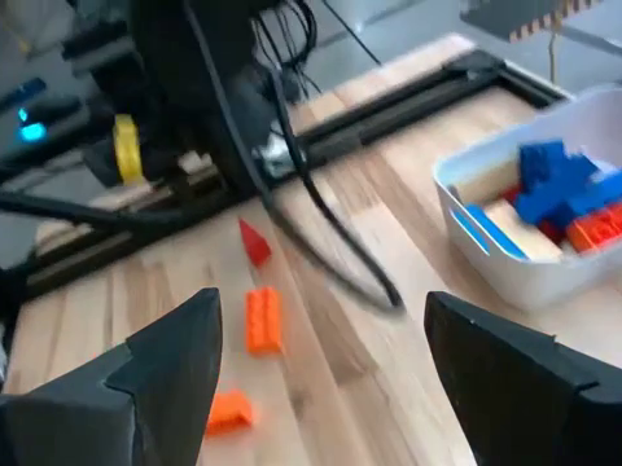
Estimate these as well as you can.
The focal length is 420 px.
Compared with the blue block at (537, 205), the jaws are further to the left in the image.
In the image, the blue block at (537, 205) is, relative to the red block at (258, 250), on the right.
